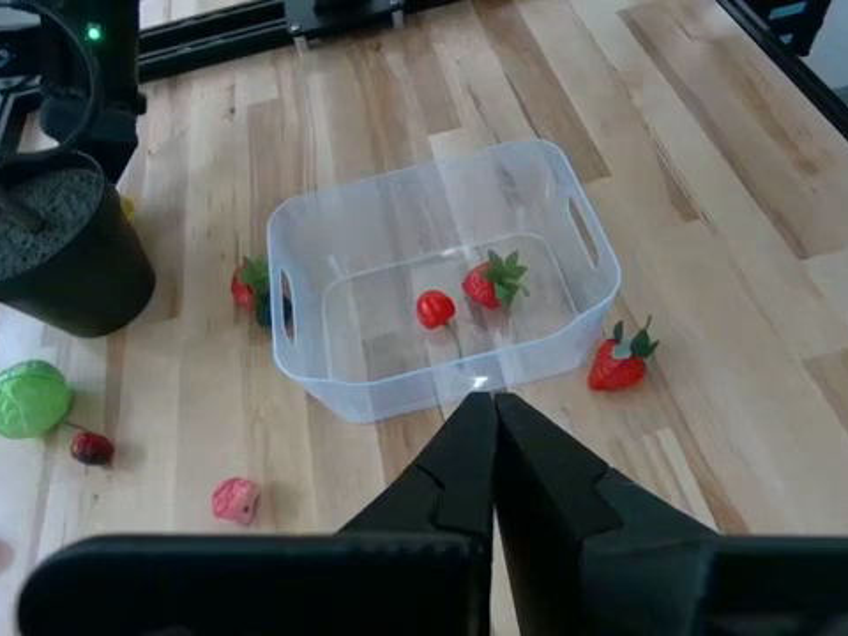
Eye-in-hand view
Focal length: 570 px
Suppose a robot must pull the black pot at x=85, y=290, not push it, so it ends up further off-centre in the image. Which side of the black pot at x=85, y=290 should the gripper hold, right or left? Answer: left
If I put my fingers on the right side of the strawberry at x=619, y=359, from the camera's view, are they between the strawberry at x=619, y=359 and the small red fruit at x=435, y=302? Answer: no
